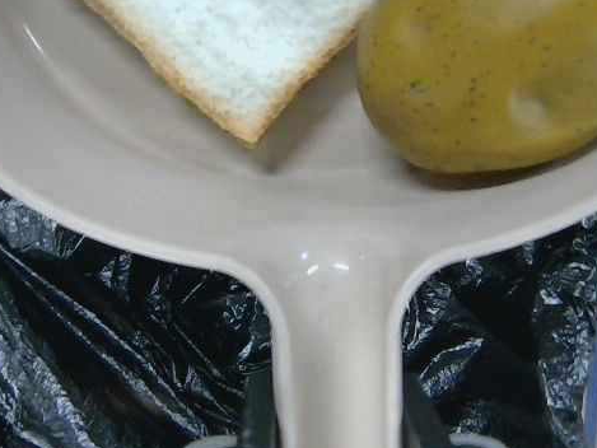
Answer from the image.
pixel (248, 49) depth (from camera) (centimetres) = 16.8
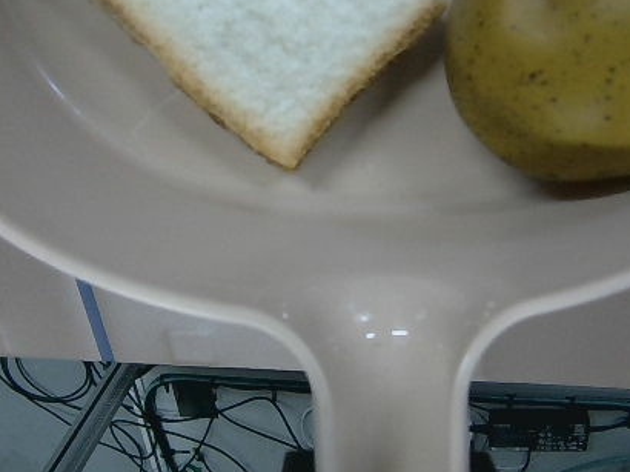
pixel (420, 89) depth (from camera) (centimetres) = 17.6
